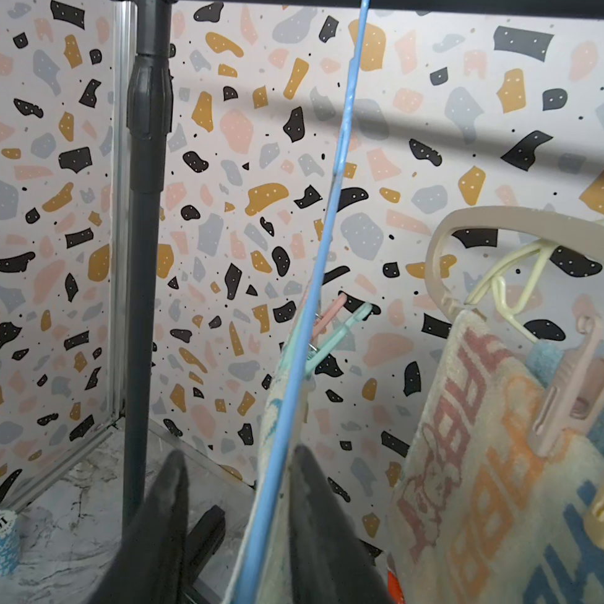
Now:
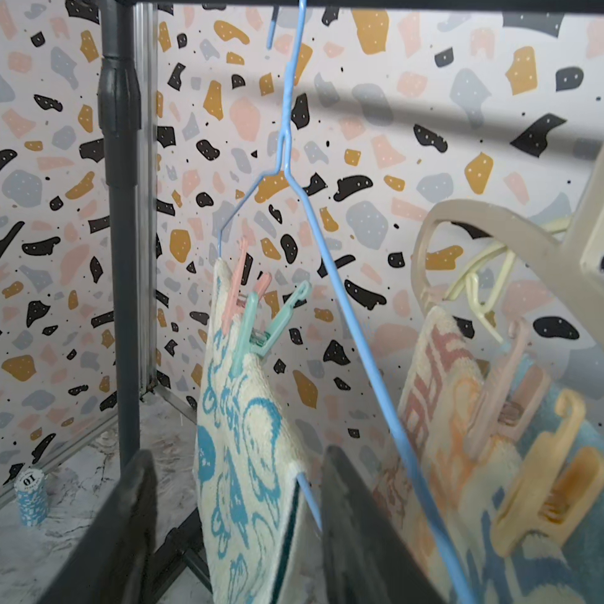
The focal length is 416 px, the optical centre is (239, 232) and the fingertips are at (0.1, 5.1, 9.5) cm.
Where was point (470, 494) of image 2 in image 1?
[542, 490]
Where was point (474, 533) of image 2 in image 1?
[557, 529]
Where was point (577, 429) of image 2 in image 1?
out of view
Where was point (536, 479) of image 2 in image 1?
out of view
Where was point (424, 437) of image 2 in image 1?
[463, 439]
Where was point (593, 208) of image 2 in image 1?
out of view
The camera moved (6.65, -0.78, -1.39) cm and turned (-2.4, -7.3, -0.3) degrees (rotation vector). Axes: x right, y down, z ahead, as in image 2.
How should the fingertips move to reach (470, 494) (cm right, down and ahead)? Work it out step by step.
Same point in image 1: (542, 490)
Lens distortion: small
Without the rotation = (542, 490) rotated by (2.4, 7.3, 0.3) degrees = (621, 495)
Shift in x = 621 − 470 = 151 px
Pixels from centre = 621 − 239 = 382 px
Depth = (focal length × move right − pixels from centre × move ahead) / shift = (416 × 6.65 − 382 × (-1.39)) / 151 = (2766.4 − (-530.98)) / 151 = 3297.38 / 151 = 21.8 cm
Right of the camera ≈ 12.0 cm
Down from the camera ≈ 12.7 cm
From the fingertips = (right, down, depth) − fingertips = (12.0, 12.7, 21.8) − (0.1, 5.1, 9.5) = (11.9, 7.6, 12.3) cm
If I closed now, would that point be between the fingertips? no
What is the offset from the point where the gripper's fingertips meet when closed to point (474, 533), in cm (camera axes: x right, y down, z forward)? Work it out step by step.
Same point in image 1: (557, 529)
Lens distortion: small
Without the rotation = (557, 529) rotated by (2.4, 7.3, 0.3) degrees = (637, 537)
Shift in x = 637 − 474 = 163 px
Pixels from centre = 637 − 239 = 398 px
Depth = (focal length × move right − pixels from centre × move ahead) / shift = (416 × 6.65 − 398 × (-1.39)) / 163 = (2766.4 − (-553.22)) / 163 = 3319.62 / 163 = 20.4 cm
Right of the camera ≈ 11.6 cm
Down from the camera ≈ 13.8 cm
From the fingertips = (right, down, depth) − fingertips = (11.6, 13.8, 20.4) − (0.1, 5.1, 9.5) = (11.5, 8.7, 10.9) cm
If I closed now, would that point be between the fingertips? no
